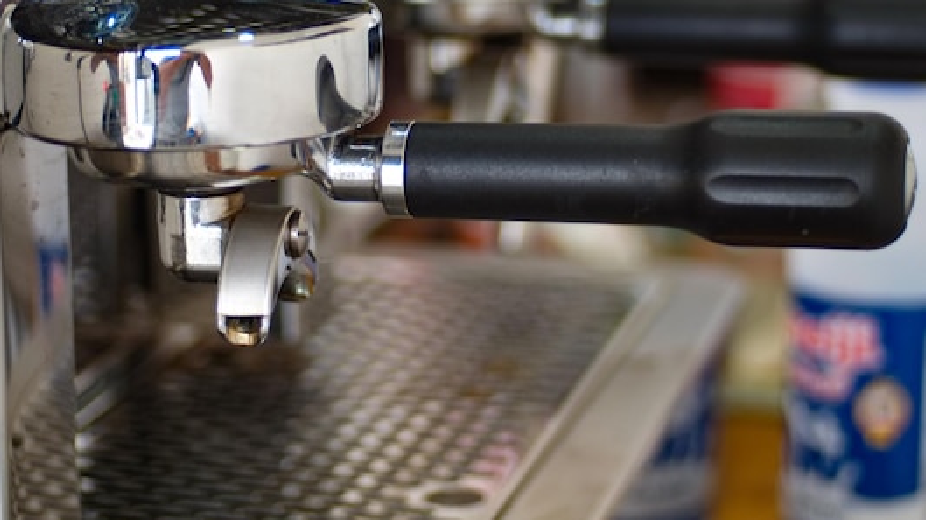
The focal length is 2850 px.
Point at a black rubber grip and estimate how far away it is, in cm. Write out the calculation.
Position in the image: (674, 175)
Edges: (405, 165), (912, 189)
Size in pixels = √((912 − 405)² + (189 − 165)²) = 508 px
Physical size ≈ 12.5 cm
Distance from the camera = focal length × physical size / size in pixels = 2850 × 12.5 / 508 = 70.1 cm
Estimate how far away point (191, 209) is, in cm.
71.9
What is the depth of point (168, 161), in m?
0.680
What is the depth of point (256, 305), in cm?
69.6
